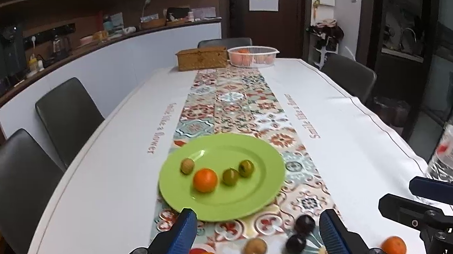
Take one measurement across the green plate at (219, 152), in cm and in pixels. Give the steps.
Physical size ≈ 21.5 cm
Opposite edges: (159, 186), (284, 167)
Apparent size = √((284 − 159)² + (186 − 167)²) = 126 px
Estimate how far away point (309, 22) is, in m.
1.965
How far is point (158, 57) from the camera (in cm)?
168.9
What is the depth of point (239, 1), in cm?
186.7
